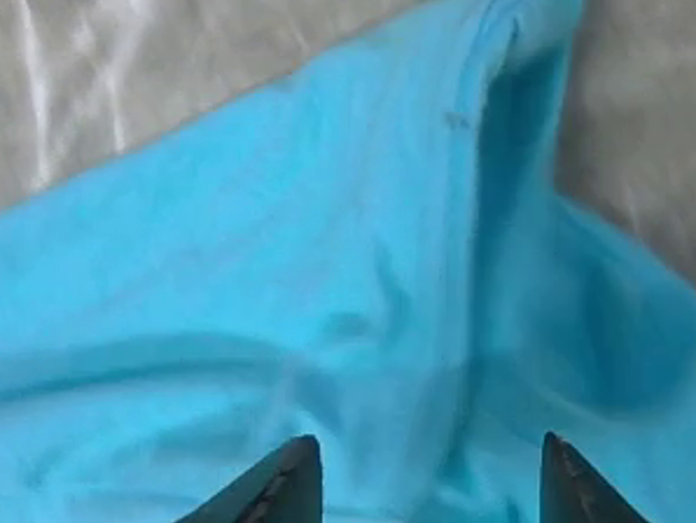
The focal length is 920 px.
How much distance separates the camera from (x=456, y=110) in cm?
20.1

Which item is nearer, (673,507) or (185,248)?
(673,507)

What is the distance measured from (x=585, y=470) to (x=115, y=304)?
14.5 centimetres

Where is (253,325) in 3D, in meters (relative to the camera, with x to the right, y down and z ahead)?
(-0.022, 0.016, 0.225)

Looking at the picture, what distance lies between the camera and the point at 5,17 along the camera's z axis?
23.5 cm

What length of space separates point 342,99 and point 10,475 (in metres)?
0.13

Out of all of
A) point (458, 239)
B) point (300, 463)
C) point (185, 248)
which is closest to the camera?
point (300, 463)

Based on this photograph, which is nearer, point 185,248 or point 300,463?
point 300,463

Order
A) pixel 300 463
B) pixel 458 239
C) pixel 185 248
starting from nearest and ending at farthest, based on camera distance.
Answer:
pixel 300 463
pixel 458 239
pixel 185 248

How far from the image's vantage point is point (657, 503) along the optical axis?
20.9 cm

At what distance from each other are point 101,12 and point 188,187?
1.76 inches

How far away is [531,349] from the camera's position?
211 millimetres

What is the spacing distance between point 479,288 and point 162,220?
80 millimetres

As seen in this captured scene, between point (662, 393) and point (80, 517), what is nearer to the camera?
point (662, 393)

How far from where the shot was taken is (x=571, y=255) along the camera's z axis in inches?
8.14

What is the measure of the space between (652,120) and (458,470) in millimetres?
94

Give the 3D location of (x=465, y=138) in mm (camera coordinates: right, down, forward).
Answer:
(26, -26, 200)

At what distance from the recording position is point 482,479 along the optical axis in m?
0.22

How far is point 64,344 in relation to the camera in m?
0.24

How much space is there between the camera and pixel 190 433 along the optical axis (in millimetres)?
233

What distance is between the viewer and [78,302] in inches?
9.36

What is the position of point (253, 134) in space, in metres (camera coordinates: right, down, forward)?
(-0.021, -0.029, 0.223)
